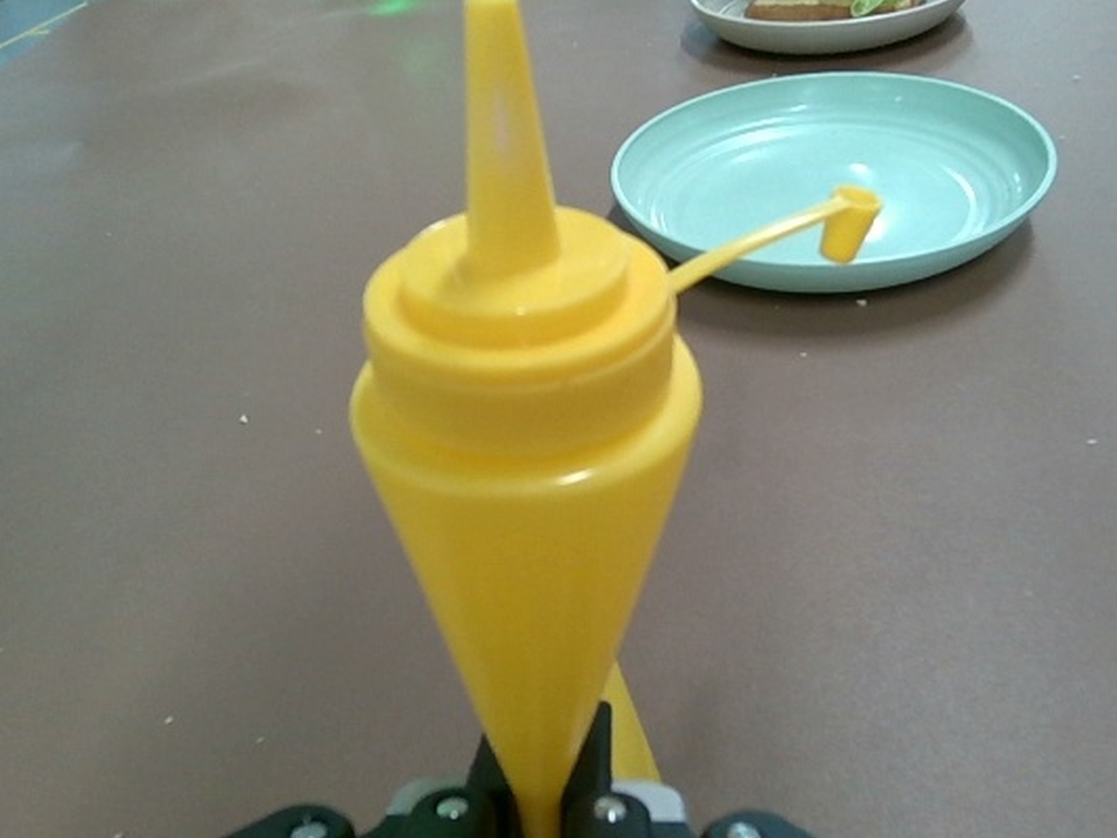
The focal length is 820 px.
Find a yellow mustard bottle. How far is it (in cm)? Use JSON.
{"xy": [528, 393], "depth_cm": 8.3}
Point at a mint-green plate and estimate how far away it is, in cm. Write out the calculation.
Position in the image: (962, 166)
Endpoints: (614, 182), (1050, 182)
Span in pixels = 1050 - 614 = 436 px
Physical span ≈ 18.8 cm
Distance from the camera = focal length × physical span / span in pixels = 820 × 18.8 / 436 = 35.4 cm
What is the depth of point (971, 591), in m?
0.227
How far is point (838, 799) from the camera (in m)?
0.192
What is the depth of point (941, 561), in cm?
23.6
